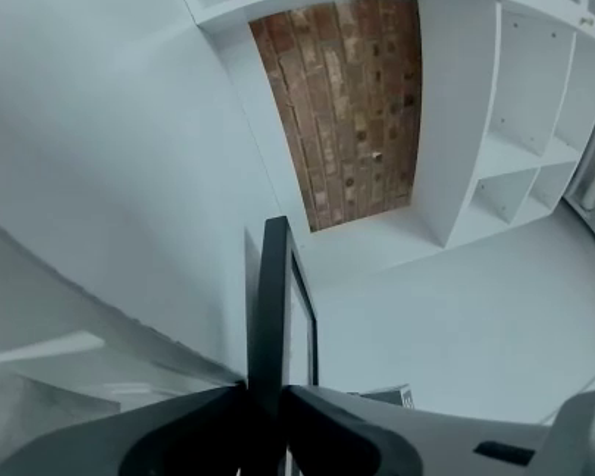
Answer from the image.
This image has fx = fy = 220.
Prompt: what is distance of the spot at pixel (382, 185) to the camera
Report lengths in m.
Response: 0.900 m

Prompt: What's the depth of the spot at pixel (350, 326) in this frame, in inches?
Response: 28.7 in

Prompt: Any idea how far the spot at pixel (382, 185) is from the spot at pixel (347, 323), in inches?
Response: 22.2 in

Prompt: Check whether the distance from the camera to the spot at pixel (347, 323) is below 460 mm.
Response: Nope

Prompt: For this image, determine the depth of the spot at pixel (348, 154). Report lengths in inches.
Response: 30.5 in

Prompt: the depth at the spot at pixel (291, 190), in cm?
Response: 71.6 cm

